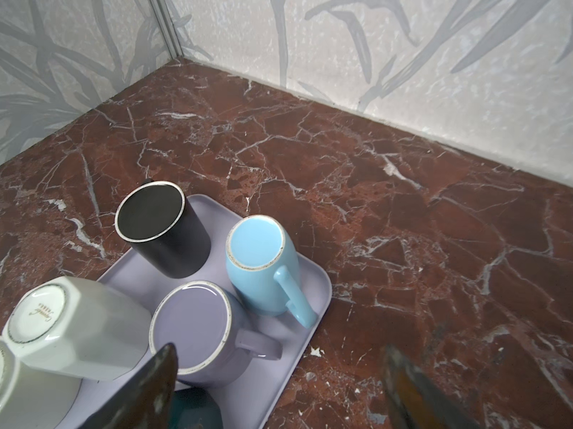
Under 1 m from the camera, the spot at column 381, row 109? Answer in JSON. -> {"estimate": true}
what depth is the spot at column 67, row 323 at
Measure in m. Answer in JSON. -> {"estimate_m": 0.193}
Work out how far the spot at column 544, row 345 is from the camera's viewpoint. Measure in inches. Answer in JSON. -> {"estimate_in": 10.6}
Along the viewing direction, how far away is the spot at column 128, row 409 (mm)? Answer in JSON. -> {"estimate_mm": 62}
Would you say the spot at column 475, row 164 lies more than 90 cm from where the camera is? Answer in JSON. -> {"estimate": false}
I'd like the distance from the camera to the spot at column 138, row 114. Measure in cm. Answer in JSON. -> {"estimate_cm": 54.9}
